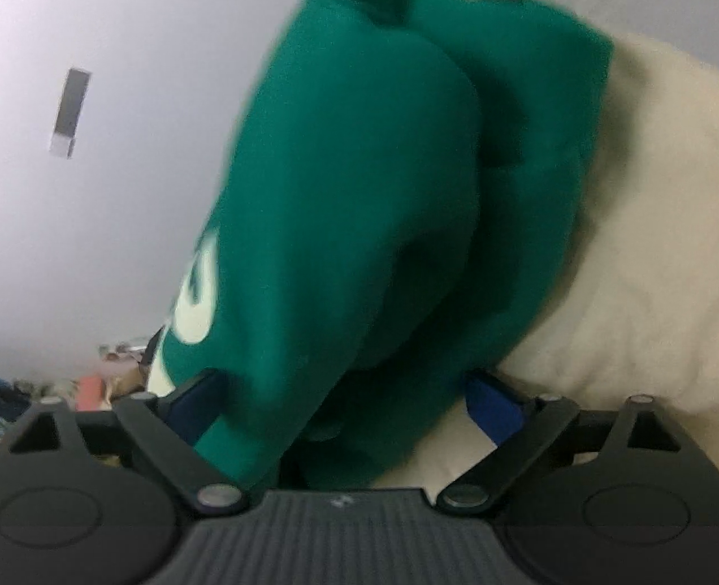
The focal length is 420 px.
the point at (151, 8) depth from viewpoint ... 42.5 inches
the point at (151, 8) to the point at (7, 331) dist ... 70.9 inches
the point at (96, 354) z distance from camera ... 75.7 inches
depth at the point at (657, 98) ... 4.5 inches
the point at (315, 321) depth (from camera) ... 4.2 inches
nearest to cam (the point at (7, 331)|the point at (136, 11)) ... The point at (136, 11)
the point at (646, 327) depth value ... 4.5 inches
the point at (646, 327) → the point at (315, 321) length ... 4.2 inches
